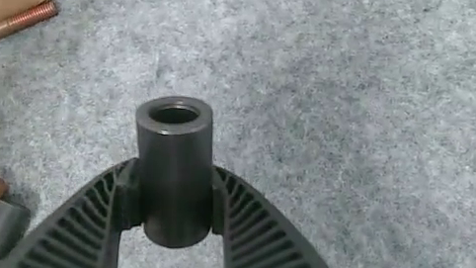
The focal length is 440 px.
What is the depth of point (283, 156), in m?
0.224
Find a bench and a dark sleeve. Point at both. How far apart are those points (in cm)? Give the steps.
Bench: at (351, 13), depth ≈ 24.6 cm
Dark sleeve: at (174, 136), depth ≈ 10.6 cm
Offset in the image plane ≈ 10.6 cm
Depth offset = 24.6 - 10.6 = 14.0 cm
Straight-line distance = √(offset in the image plane² + depth offset²) = √(10.6² + 14.0²) = 17.6 cm
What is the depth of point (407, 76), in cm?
22.8
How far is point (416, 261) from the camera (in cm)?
19.7
